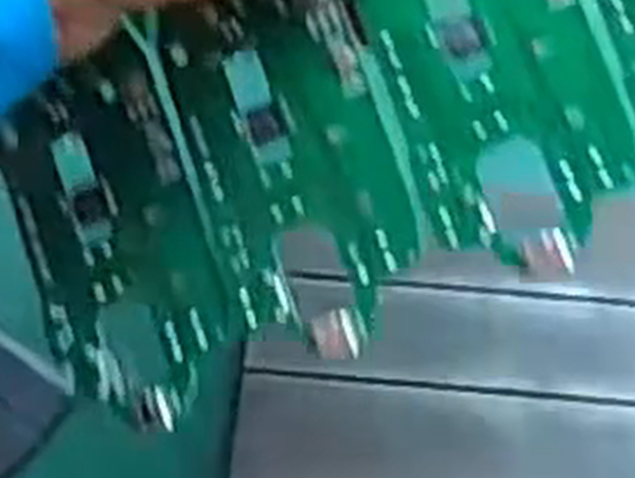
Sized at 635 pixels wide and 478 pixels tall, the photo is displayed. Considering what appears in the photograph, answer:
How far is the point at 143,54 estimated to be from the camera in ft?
1.07

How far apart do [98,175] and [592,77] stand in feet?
0.38

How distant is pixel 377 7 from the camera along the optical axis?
308 millimetres

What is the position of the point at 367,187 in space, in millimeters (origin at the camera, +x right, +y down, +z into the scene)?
(11, -11, 304)

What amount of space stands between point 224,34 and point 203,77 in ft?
0.04

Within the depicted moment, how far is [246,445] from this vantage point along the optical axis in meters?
0.37

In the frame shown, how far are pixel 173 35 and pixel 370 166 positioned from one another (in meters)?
0.06

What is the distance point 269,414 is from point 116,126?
9.0cm

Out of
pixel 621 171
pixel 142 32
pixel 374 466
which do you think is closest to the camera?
pixel 621 171

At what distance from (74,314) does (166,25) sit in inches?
2.82

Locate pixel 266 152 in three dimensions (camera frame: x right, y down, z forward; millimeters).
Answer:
(-12, -19, 312)

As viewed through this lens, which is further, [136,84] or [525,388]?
[525,388]

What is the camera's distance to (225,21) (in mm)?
319

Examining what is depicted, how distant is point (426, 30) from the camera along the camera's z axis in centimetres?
30.4

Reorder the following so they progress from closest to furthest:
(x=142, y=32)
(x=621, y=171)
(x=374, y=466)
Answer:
1. (x=621, y=171)
2. (x=142, y=32)
3. (x=374, y=466)

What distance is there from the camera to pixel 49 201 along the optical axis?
0.33 meters

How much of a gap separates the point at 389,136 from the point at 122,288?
0.242ft

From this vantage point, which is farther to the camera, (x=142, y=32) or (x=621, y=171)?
(x=142, y=32)

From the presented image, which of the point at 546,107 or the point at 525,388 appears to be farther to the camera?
the point at 525,388

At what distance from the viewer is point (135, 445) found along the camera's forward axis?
14.77 inches

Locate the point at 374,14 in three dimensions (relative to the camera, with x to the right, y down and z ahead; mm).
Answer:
(13, -50, 308)

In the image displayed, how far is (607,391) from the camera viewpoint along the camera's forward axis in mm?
373

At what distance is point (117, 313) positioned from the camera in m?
0.32
